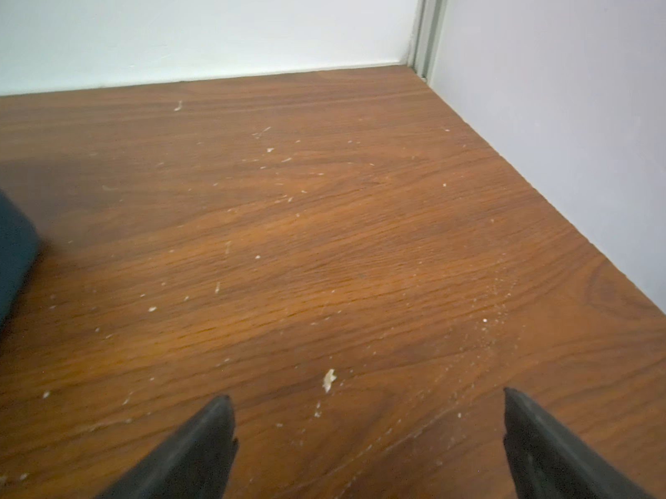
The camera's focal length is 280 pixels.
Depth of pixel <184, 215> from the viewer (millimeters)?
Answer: ~241 mm
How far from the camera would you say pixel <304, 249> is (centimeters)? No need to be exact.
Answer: ~22 cm
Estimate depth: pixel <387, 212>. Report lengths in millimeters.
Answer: ~259 mm
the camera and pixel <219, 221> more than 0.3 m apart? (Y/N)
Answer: N
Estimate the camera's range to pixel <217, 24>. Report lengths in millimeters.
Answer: ~393 mm
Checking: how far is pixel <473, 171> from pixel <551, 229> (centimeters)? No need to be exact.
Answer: ~10 cm
